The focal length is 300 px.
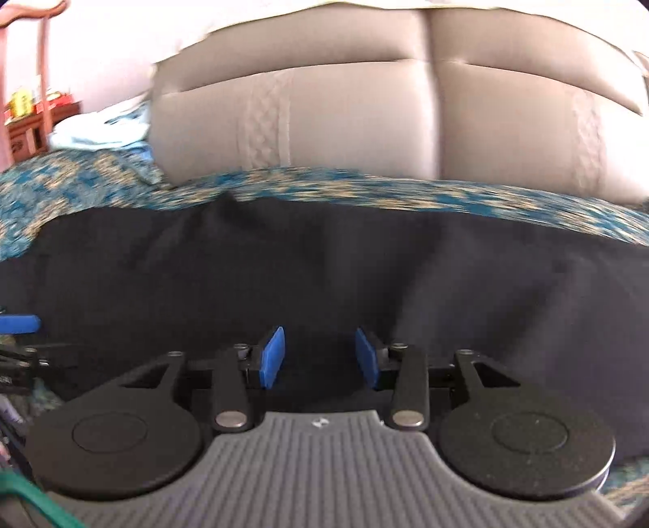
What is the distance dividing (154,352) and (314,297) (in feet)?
0.36

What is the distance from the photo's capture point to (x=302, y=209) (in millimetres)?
275

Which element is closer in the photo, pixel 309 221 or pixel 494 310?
pixel 494 310

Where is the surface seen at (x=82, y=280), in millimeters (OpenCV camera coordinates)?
(-232, 24, 228)

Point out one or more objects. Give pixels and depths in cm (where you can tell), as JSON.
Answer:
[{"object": "wooden side table", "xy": [24, 130]}, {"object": "pants", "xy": [324, 267], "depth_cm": 21.5}]

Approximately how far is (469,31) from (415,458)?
72.5 cm

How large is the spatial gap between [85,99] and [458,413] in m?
1.63

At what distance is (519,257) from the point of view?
0.656 feet

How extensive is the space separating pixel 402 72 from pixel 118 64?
1.16 meters

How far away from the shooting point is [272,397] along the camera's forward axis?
137 mm

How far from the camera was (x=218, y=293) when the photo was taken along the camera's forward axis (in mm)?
205

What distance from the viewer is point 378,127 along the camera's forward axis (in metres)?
0.53

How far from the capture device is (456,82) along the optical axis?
0.50 meters

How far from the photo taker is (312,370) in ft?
0.49

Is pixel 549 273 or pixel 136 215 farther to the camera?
pixel 136 215

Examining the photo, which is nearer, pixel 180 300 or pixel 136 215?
pixel 180 300

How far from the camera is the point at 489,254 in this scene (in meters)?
0.20

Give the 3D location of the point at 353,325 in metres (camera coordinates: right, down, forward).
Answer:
(0.019, 0.040, 0.172)
